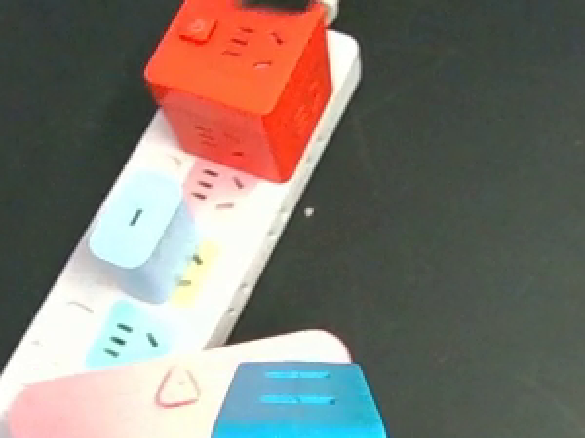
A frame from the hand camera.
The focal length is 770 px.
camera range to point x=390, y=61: 41.8cm
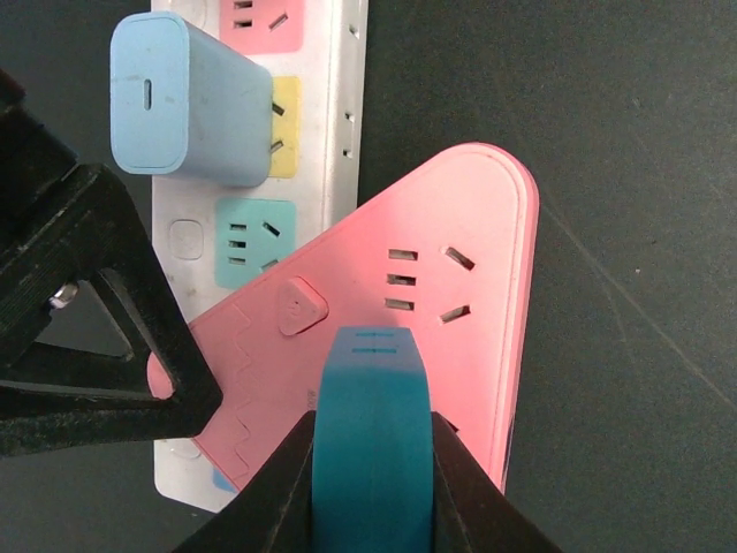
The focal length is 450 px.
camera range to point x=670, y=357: 15.3cm
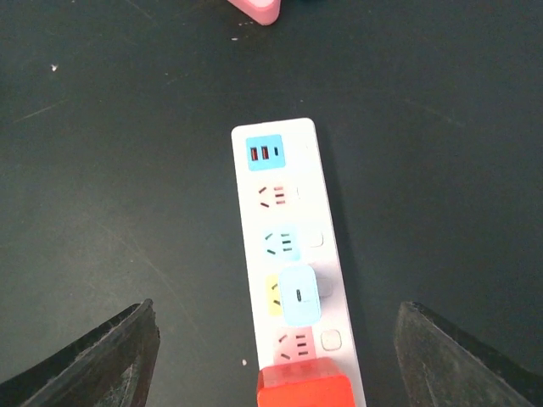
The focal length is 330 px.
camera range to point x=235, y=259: 30.9cm
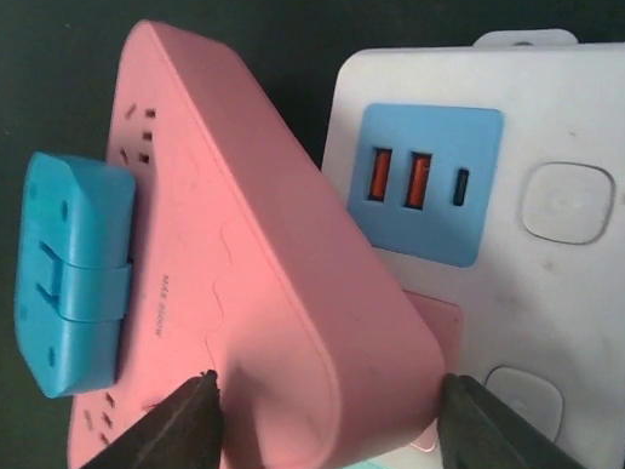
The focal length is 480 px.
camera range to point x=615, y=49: 8.7cm
